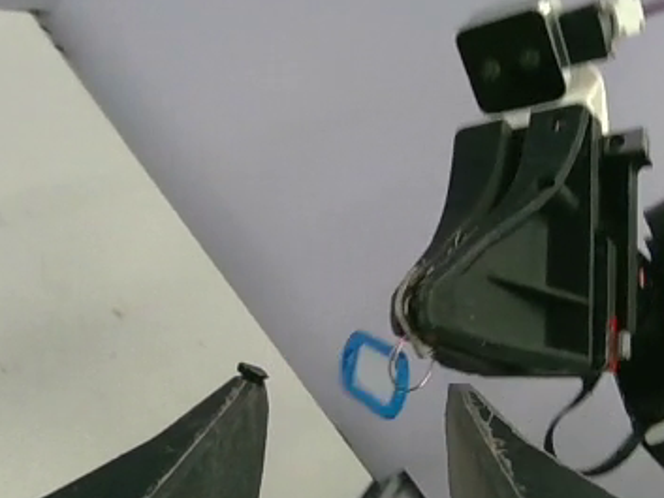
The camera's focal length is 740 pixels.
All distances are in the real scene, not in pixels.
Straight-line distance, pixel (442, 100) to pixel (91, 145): 401 mm.
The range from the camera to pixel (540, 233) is 269 mm.
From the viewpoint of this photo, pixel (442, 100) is 809 mm away.
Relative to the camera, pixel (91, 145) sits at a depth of 870 mm.
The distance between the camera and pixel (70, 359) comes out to 666 mm.
